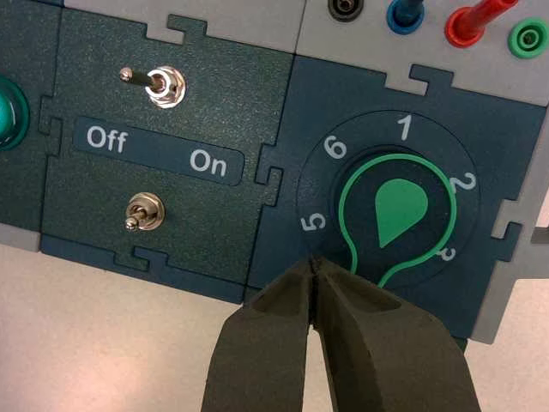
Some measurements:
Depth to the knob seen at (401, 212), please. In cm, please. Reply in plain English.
Roughly 12.7 cm.

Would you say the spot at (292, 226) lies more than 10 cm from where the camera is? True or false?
true

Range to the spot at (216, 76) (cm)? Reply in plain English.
15.0 cm, roughly.

